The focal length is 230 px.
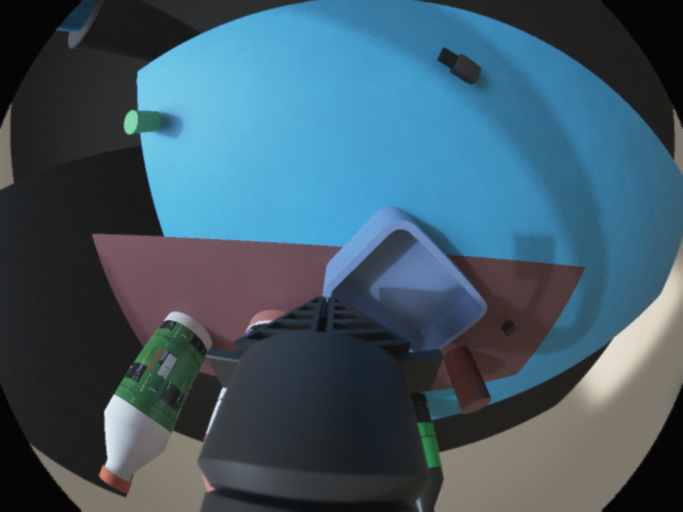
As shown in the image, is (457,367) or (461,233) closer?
(461,233)

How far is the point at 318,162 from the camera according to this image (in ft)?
0.47

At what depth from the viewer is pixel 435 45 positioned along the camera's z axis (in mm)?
99

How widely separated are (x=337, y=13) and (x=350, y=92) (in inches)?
2.64

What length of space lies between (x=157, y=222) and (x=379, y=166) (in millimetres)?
636

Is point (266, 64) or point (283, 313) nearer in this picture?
point (266, 64)

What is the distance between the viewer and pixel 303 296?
196mm

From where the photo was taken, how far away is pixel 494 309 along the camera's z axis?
20.6 cm

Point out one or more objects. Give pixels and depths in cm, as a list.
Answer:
- tray (403,282): 18.4 cm
- plug (460,65): 9.8 cm
- cylinder (466,380): 19.1 cm
- cap (508,328): 20.8 cm
- bottle (152,398): 12.2 cm

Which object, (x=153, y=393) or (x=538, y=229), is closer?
(x=153, y=393)

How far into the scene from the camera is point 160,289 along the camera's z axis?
0.653ft

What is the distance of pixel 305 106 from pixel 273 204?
0.242 feet

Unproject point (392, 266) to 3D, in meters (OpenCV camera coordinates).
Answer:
(0.040, 0.008, 0.177)

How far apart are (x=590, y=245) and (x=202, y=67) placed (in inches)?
17.93

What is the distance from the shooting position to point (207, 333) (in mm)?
226

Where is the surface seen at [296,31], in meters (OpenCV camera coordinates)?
(-0.031, -0.153, 0.098)

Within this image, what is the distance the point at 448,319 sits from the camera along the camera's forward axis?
0.19 m

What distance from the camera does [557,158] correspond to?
0.13 metres
